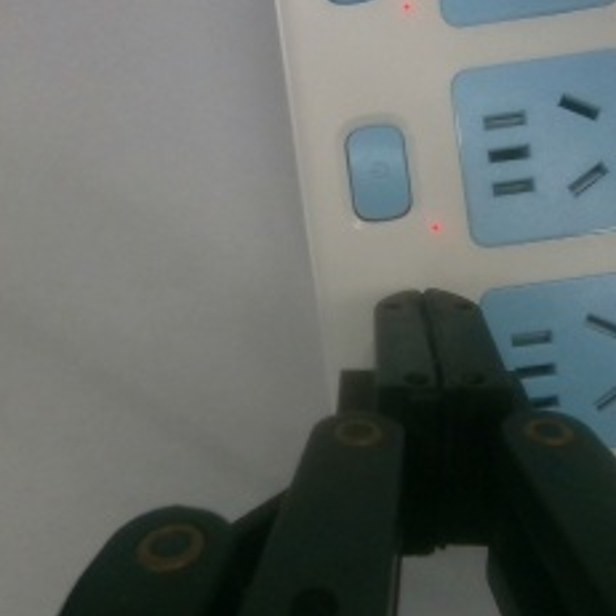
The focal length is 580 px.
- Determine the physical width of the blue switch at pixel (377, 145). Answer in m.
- 0.011 m
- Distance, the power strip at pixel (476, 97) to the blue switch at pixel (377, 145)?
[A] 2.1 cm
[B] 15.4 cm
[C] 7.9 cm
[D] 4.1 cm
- [A] 2.1 cm
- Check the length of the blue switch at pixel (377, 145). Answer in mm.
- 18 mm
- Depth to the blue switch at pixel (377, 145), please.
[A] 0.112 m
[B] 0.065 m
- [A] 0.112 m
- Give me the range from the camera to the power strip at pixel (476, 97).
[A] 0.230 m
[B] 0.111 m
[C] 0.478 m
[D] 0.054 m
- [B] 0.111 m
